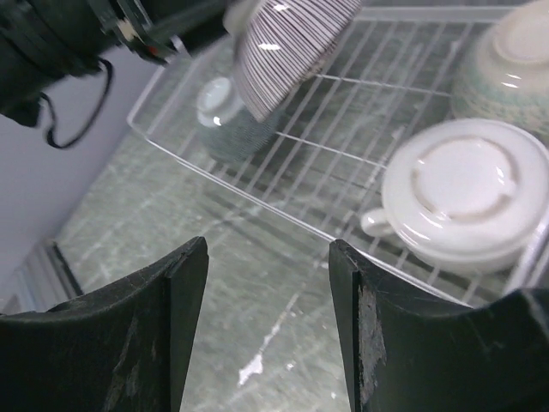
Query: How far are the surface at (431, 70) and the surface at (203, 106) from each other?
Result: about 26.2 centimetres
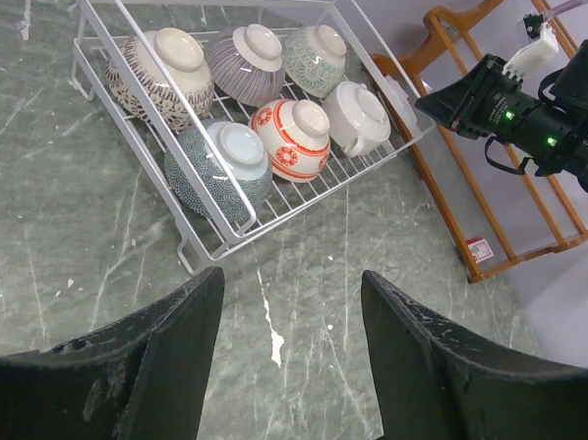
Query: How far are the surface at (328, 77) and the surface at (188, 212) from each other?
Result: about 29.6 centimetres
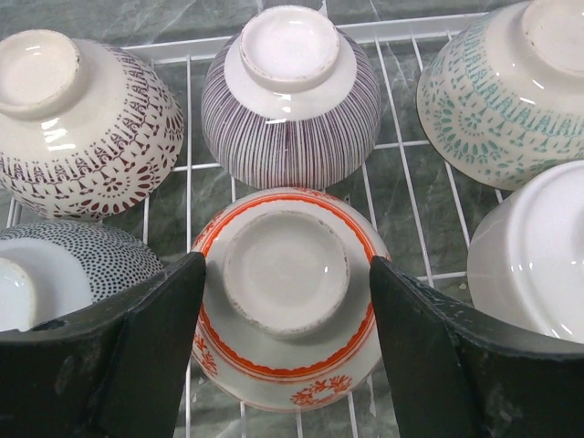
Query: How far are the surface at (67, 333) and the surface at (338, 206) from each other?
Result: about 12.2 centimetres
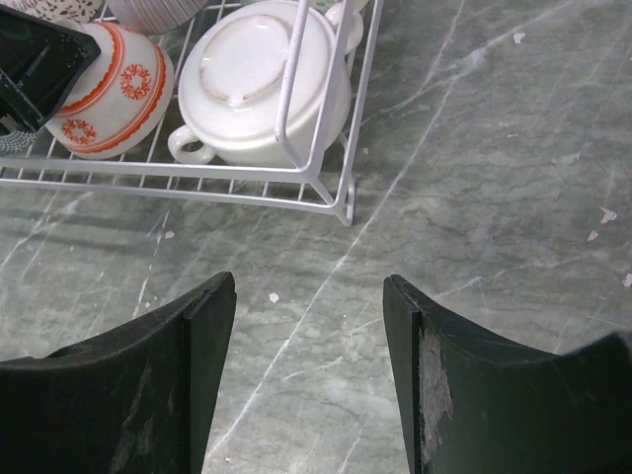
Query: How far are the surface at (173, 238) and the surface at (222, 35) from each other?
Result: about 16.8 centimetres
